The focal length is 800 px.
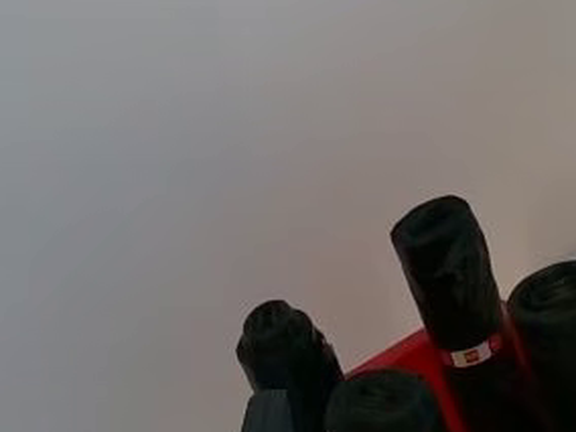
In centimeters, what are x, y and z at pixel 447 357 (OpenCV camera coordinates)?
(8.3, 7.4, 41.8)

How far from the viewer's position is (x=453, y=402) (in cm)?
44.1

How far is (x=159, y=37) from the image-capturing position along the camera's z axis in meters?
0.48

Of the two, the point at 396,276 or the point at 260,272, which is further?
the point at 396,276

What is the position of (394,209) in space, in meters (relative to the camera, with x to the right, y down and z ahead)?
(0.076, -0.004, 0.566)

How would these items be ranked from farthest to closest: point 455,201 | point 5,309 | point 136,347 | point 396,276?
point 396,276 → point 136,347 → point 5,309 → point 455,201

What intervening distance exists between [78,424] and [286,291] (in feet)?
0.49

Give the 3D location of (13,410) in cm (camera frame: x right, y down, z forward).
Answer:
(-15.8, 11.3, 51.1)

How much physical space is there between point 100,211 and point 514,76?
11.92 inches

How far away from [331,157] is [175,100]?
110 millimetres

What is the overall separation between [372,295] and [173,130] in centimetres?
18.5

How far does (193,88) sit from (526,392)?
0.26m

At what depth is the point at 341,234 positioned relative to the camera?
1.827ft

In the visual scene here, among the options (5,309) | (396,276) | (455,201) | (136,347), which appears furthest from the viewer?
(396,276)

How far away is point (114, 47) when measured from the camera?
478 millimetres

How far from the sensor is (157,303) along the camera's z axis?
1.721 ft

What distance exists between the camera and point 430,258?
1.271ft

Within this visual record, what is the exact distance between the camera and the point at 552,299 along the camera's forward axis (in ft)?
1.02

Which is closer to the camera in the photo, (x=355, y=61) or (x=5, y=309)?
(x=5, y=309)

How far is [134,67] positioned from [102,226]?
96 mm

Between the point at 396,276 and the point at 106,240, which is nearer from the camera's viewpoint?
the point at 106,240

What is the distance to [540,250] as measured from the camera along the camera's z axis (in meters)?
0.62

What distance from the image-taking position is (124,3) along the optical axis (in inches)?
18.63
